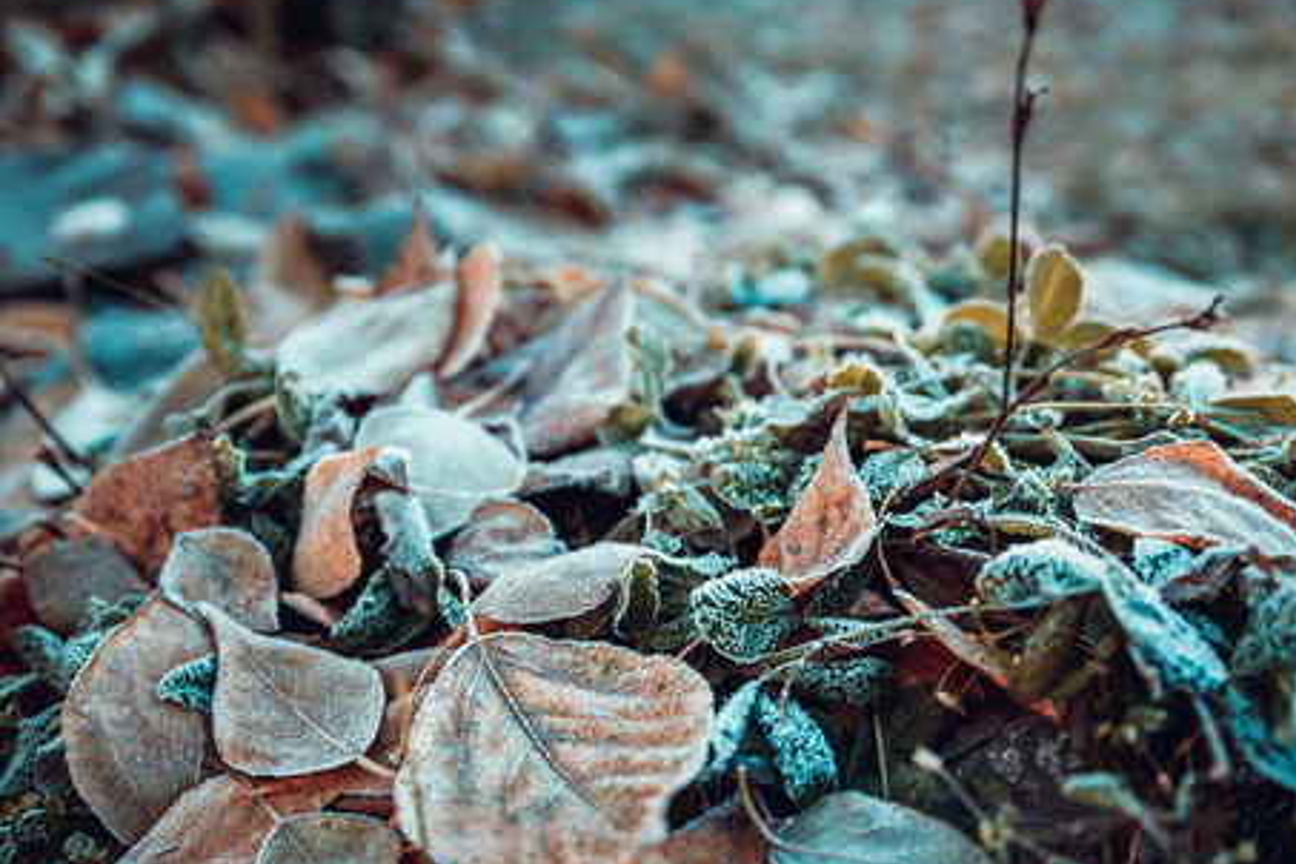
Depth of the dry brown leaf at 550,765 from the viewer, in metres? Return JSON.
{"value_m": 0.23}
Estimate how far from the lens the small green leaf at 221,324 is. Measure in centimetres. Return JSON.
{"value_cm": 32}
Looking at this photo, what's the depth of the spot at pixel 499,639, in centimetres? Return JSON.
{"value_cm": 25}
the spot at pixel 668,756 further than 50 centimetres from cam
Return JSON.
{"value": false}
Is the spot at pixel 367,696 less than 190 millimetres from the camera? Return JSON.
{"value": false}
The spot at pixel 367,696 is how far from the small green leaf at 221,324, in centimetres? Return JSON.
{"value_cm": 13}
